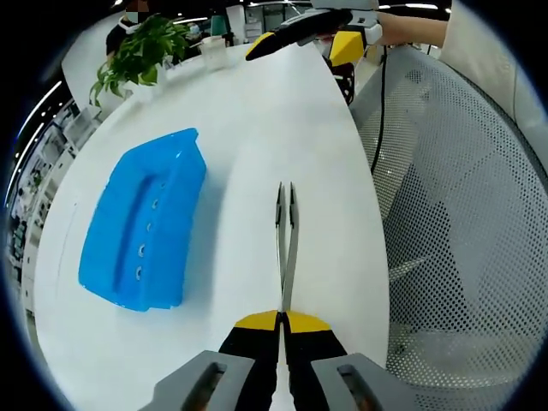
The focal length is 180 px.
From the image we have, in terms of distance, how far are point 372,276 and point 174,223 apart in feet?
0.543

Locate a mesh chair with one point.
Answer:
(479, 258)

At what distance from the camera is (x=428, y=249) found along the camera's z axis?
13.6 centimetres

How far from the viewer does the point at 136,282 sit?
12.8cm

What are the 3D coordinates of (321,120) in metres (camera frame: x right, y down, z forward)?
(0.054, -0.149, 0.226)

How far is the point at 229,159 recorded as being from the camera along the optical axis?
0.195 meters

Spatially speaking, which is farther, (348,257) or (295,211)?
(295,211)

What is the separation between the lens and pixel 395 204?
0.186 m

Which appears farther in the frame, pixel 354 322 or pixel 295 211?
pixel 295 211

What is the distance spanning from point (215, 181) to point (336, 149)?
14.4cm

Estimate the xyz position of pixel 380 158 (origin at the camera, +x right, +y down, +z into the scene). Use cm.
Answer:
(13.0, -8.7, 20.8)

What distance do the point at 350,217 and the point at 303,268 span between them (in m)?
0.063

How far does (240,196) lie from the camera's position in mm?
171

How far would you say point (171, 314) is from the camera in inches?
4.76

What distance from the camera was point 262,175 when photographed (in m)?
0.181

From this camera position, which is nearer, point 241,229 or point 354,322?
point 354,322

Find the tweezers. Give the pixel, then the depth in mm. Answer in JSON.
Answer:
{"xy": [291, 257], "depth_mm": 142}

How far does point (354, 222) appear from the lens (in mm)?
153

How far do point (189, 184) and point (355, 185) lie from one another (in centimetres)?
16.3
